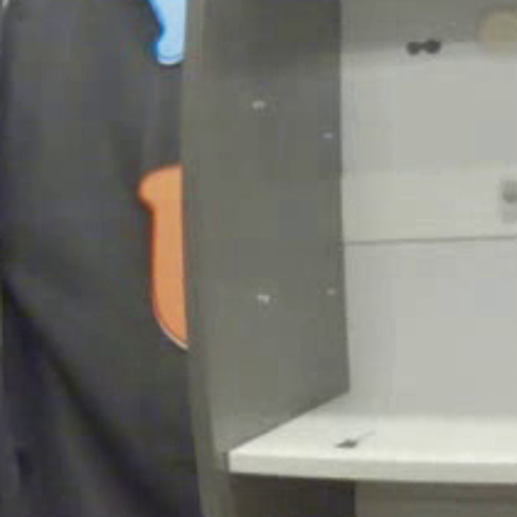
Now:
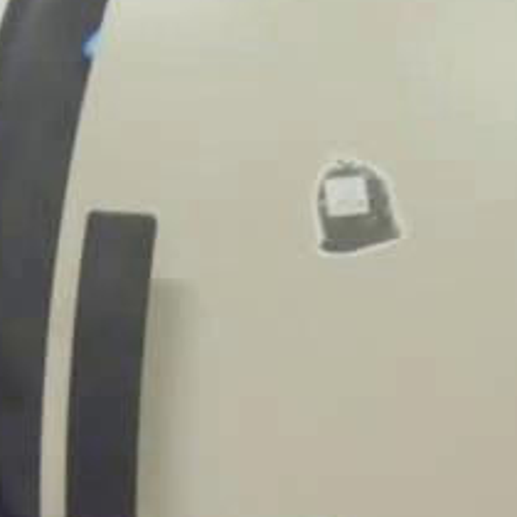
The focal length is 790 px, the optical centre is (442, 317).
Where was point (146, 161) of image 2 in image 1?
moved
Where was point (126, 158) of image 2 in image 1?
moved
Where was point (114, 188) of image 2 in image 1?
moved
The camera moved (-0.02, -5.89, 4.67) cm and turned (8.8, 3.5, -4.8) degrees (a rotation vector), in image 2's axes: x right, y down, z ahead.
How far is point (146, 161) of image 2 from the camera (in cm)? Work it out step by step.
Match in image 1: it moved, so can't triangulate
Depth ≈ 33.5 cm
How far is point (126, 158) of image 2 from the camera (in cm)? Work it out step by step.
Match in image 1: it moved, so can't triangulate
Depth ≈ 33.3 cm
